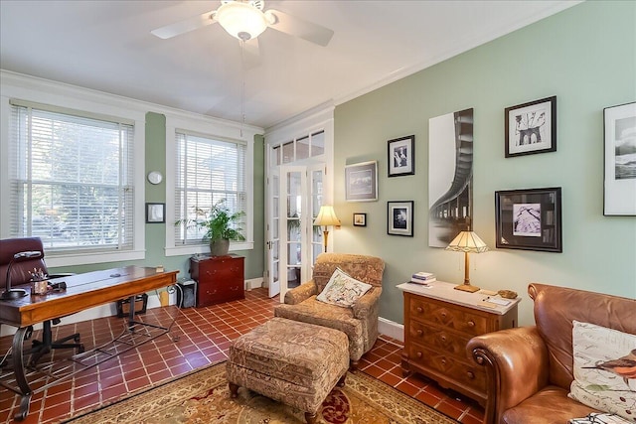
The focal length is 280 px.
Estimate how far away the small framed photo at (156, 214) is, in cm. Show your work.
Edge pixels: (155, 202), (155, 223)
Physical span ≈ 30.1 cm
Span in the image = 223 - 202 = 21 px
Distance = focal length × physical span / span in the image = 280 × 30.1 / 21 = 401.3 cm
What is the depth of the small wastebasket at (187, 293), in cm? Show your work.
Edge pixels: (186, 278), (186, 308)
Physical span ≈ 42.6 cm
Span in the image = 308 - 278 = 30 px
Distance = focal length × physical span / span in the image = 280 × 42.6 / 30 = 397.6 cm
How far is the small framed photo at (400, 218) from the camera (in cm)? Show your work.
Edge pixels: (400, 200), (400, 236)
Physical span ≈ 38.0 cm
Span in the image = 236 - 200 = 36 px
Distance = focal length × physical span / span in the image = 280 × 38.0 / 36 = 295.6 cm
